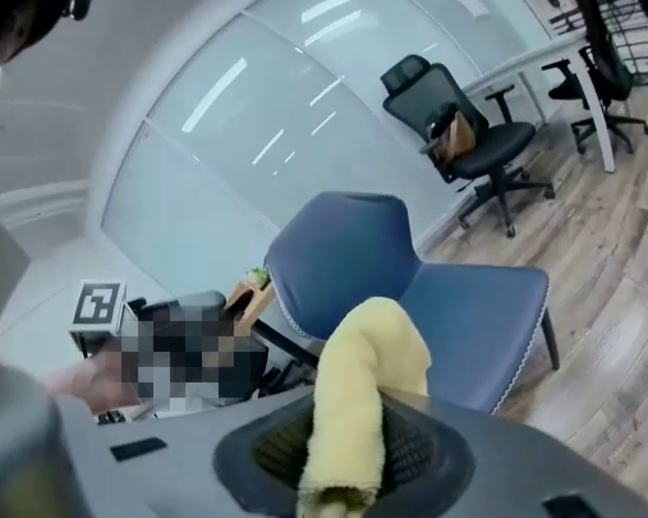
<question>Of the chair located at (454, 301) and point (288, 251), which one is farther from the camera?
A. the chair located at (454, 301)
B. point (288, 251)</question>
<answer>B. point (288, 251)</answer>
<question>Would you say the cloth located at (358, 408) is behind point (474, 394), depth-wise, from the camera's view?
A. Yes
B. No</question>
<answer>B. No</answer>
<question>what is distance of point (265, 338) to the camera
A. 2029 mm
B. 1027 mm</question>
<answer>B. 1027 mm</answer>
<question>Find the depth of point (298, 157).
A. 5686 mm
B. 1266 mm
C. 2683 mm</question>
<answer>B. 1266 mm</answer>
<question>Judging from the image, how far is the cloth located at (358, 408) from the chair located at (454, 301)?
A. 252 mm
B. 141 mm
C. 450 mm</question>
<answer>C. 450 mm</answer>
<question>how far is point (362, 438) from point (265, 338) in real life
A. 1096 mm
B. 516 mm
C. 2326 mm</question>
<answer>A. 1096 mm</answer>
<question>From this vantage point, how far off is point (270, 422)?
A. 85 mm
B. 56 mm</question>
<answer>B. 56 mm</answer>
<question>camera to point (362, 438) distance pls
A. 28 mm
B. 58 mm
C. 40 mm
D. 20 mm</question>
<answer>B. 58 mm</answer>
